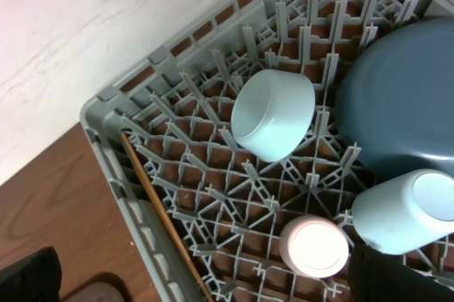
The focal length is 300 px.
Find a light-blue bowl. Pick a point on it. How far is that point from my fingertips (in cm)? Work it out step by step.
Where the fingertips would meet: at (196, 271), depth ≈ 9.5 cm
Light-blue bowl: at (274, 115), depth ≈ 32.5 cm
Forward = object depth − fingertip depth = 32.5 − 9.5 = 23.0 cm
Right of the fingertips ≈ 8.5 cm
Down from the fingertips ≈ -8.7 cm
Straight-line distance = √(forward² + right² + down²) = √(23.0² + 8.5² + (-8.7)²) = 26.0 cm
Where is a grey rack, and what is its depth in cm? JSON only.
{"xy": [127, 173], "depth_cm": 45.1}
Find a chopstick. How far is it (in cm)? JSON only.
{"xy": [168, 227], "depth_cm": 43.1}
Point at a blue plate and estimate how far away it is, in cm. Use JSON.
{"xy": [428, 91], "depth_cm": 30.0}
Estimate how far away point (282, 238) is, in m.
0.31
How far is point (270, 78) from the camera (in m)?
0.34
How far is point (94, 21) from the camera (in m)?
0.43
